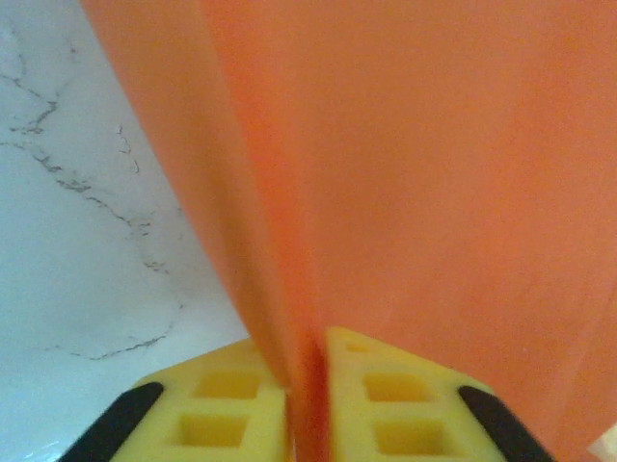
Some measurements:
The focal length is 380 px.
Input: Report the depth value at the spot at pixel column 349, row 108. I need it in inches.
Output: It's about 4.6in away.
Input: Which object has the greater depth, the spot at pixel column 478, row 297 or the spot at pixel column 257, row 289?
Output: The spot at pixel column 478, row 297 is farther.
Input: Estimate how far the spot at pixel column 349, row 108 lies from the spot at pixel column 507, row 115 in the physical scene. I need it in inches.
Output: That's roughly 2.8in.
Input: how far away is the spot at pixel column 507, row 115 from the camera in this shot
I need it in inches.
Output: 5.7in, roughly.
